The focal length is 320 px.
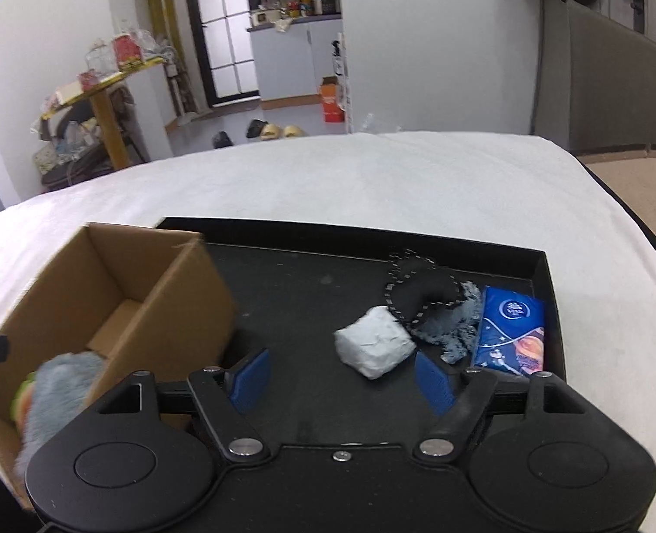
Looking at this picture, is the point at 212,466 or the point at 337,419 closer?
the point at 212,466

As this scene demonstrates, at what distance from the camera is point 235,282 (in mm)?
292

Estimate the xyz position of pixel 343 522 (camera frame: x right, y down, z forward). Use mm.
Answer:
(2, 39, 38)

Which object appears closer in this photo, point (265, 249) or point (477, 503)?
point (477, 503)

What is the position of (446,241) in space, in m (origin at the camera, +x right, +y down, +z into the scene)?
(0.096, -0.021, 0.252)

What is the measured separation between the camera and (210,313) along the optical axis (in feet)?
0.647

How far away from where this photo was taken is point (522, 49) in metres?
0.992

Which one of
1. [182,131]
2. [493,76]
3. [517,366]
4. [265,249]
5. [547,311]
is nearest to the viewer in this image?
[517,366]

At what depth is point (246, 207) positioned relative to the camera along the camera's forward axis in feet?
1.359

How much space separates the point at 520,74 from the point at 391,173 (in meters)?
1.243

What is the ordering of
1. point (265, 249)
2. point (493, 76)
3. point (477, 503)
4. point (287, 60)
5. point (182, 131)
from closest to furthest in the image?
1. point (477, 503)
2. point (265, 249)
3. point (493, 76)
4. point (287, 60)
5. point (182, 131)

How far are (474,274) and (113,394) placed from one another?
0.263 meters

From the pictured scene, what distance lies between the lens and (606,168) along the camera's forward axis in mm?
391

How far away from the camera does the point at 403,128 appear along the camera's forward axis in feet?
4.459

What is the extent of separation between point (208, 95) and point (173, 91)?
387 mm

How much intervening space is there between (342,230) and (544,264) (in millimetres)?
174

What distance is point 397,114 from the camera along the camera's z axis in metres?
1.319

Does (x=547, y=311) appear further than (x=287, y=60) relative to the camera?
No

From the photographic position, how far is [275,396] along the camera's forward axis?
0.205 metres

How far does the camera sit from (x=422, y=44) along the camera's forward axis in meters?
1.095

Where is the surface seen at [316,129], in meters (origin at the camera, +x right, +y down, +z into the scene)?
(-0.076, -0.827, 1.847)

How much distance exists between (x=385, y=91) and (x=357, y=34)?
29.1cm

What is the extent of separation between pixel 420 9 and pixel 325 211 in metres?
1.230
